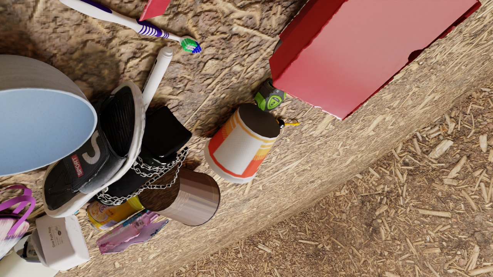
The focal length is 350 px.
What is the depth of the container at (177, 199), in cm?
79.1
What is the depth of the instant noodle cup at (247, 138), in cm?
71.1
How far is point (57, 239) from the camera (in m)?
0.654
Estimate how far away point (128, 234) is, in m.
0.726
